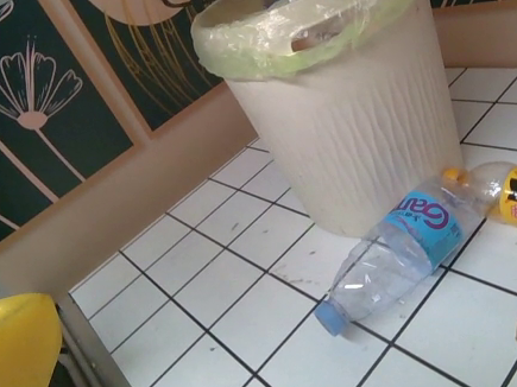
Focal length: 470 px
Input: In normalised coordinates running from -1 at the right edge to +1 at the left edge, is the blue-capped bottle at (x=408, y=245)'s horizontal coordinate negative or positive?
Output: negative
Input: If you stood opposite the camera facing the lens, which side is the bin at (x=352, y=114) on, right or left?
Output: left
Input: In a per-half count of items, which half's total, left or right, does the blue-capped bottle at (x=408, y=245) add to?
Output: right
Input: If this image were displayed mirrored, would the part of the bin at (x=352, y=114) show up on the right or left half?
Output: left
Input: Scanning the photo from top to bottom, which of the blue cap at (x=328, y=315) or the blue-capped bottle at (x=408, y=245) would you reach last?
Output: the blue cap
